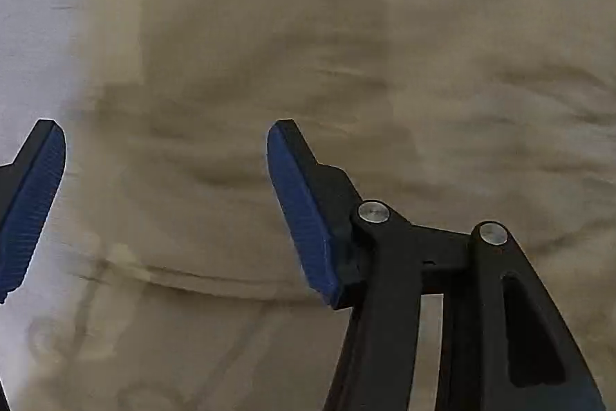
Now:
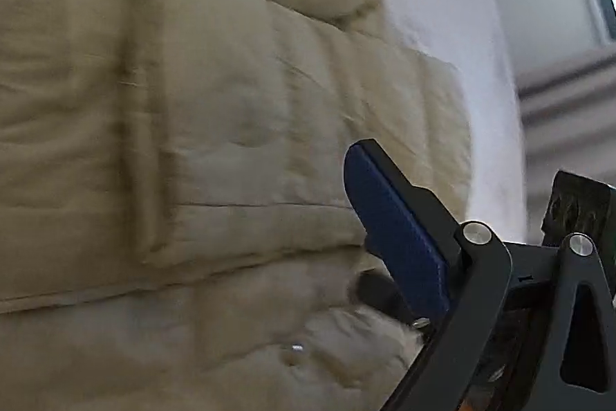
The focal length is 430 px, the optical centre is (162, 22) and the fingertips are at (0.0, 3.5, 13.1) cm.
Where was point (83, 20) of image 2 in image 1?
out of view
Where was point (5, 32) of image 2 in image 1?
[324, 20]
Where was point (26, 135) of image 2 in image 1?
[351, 114]
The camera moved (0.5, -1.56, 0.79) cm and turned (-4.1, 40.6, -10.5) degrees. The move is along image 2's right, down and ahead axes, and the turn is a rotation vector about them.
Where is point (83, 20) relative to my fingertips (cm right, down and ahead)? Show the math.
Match in image 1: out of view, so can't triangulate
Depth by eye: about 17.6 cm
Right of the camera = (x - centre x) * depth / focal length = (83 - 162) * 17.6 / 430 = -3.2 cm
Down from the camera = (y - centre y) * depth / focal length = (20 - 22) * 17.6 / 430 = -0.1 cm
From the fingertips = (right, down, depth) - fingertips = (-3.2, -0.1, 17.6) - (0.0, 3.5, 13.1) = (-3.2, -3.6, 4.5) cm
If I closed now, would that point be between the fingertips? no
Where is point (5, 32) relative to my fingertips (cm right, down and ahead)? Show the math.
Match in image 1: (324, 20)
Lens distortion: small
Without the rotation = (324, 20) rotated by (4.1, -40.6, 10.5) degrees = (8, -11)
Shift in y = -11 - 32 = -43 px
Pixels from centre = -11 - 22 = -33 px
Depth = (focal length * move down - pixels from centre * move ahead) / shift = (430 * (-1.56) - (-33) * 0.79) / (-43) = (-670.8 - (-26.07)) / (-43) = -644.73 / (-43) = 15.0 cm
Right of the camera: about -5.7 cm
Down from the camera: about 0.4 cm
From the fingertips = (right, down, depth) - fingertips = (-5.7, 0.4, 15.0) - (0.0, 3.5, 13.1) = (-5.7, -3.1, 1.9) cm
If I closed now, would that point be between the fingertips? no
